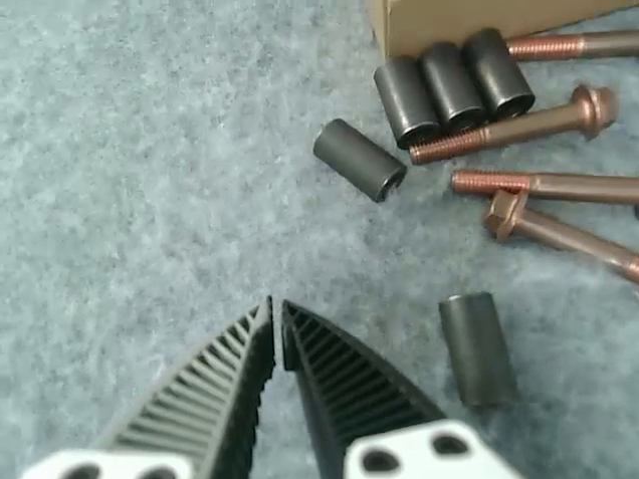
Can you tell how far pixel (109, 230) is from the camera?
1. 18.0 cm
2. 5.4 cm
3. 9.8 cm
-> 1. 18.0 cm
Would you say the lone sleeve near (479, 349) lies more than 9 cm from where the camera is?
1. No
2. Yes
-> 2. Yes
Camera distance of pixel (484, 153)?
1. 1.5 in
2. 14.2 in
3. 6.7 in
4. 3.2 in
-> 3. 6.7 in
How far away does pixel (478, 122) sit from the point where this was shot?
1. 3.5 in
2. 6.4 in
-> 2. 6.4 in
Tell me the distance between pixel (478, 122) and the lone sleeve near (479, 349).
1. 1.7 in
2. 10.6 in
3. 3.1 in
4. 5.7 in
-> 3. 3.1 in
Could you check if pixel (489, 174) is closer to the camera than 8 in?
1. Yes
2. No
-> 1. Yes
